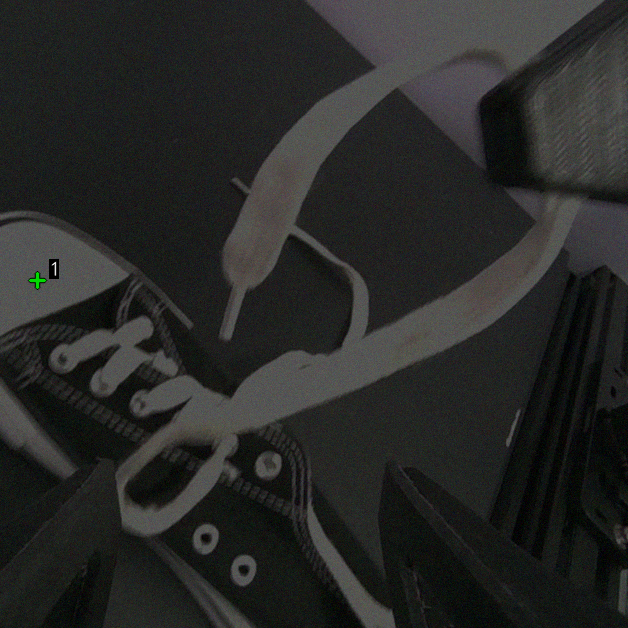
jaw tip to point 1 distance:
14 cm
